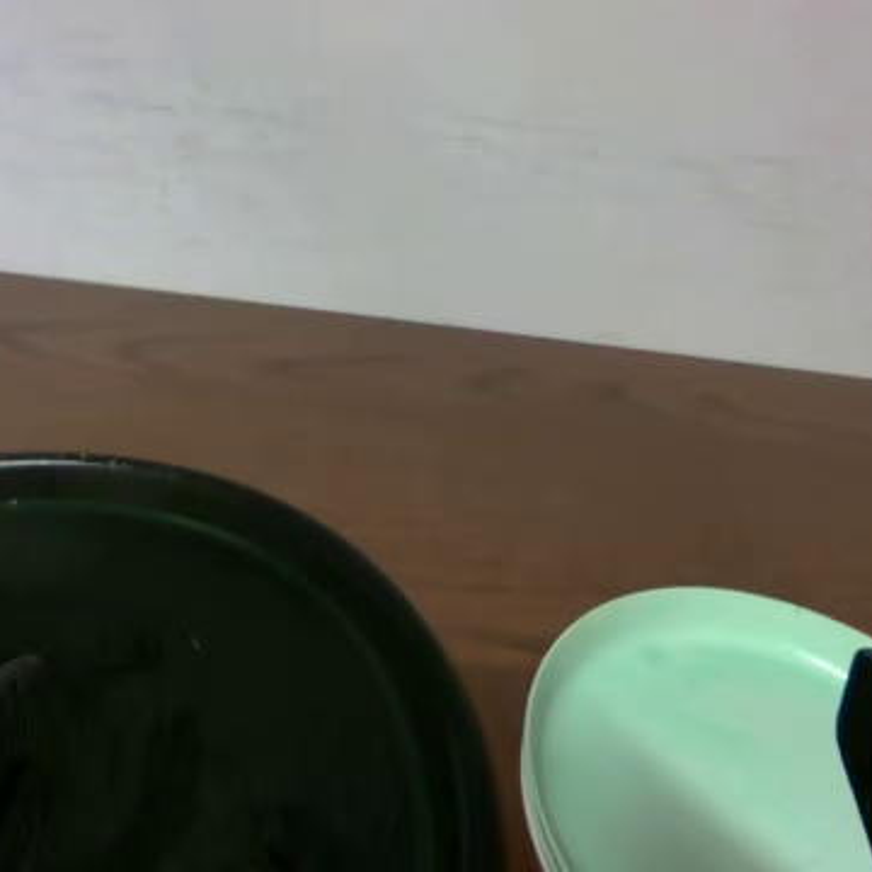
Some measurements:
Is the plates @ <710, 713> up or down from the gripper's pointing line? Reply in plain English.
To aim directly at the plates @ <710, 713>, the end effector must shift, in its own frame, down.
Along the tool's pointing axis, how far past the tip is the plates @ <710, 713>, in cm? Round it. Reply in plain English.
The axial distance from the jaws to the plates @ <710, 713> is 16 cm.
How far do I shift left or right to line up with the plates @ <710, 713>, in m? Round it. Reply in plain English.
The sideways correction needed to align the end effector with the plates @ <710, 713> is 0.10 m to the right.
